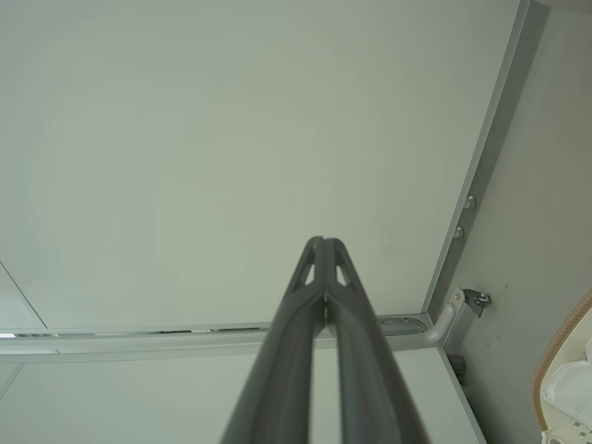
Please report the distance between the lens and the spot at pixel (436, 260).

The depth is 0.830 metres.

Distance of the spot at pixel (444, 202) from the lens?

It's 0.726 metres away.

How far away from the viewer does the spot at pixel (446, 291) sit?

Its depth is about 0.917 metres.

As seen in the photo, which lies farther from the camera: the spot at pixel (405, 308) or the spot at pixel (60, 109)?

The more distant is the spot at pixel (405, 308).

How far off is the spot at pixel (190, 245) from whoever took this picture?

About 0.761 metres from the camera.

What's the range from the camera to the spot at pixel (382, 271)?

Somewhere near 0.849 metres.

